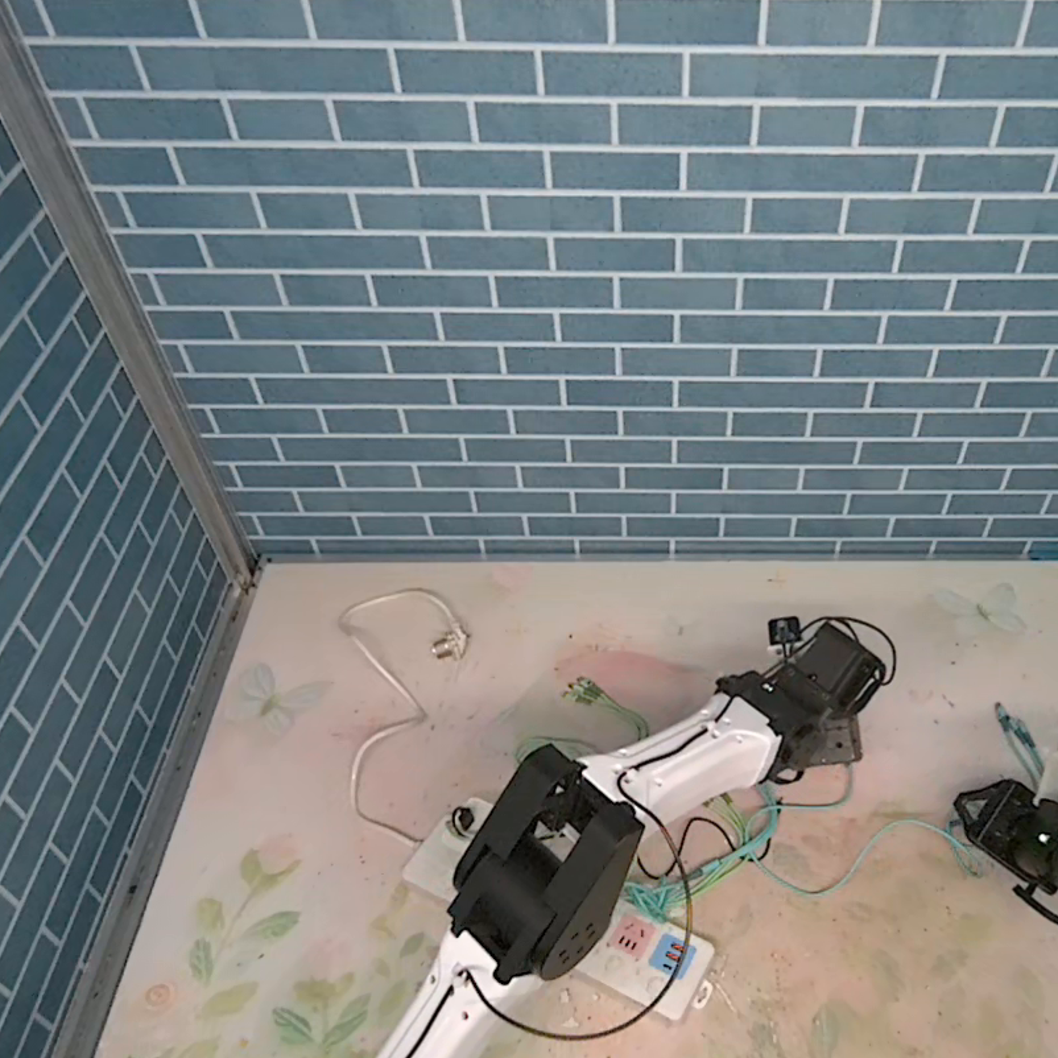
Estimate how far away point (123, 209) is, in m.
0.927
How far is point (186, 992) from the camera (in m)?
0.891
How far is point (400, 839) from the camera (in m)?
0.974
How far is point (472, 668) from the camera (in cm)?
113.5
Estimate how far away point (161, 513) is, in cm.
111.4
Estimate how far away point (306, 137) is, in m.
0.881
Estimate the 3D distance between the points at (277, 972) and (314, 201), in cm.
73.0
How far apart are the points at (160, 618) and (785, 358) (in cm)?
75.1
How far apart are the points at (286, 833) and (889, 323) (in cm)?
81.6
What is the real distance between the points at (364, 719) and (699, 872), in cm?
41.7
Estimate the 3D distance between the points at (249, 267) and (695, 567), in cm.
59.9
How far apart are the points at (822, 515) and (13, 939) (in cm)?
95.1
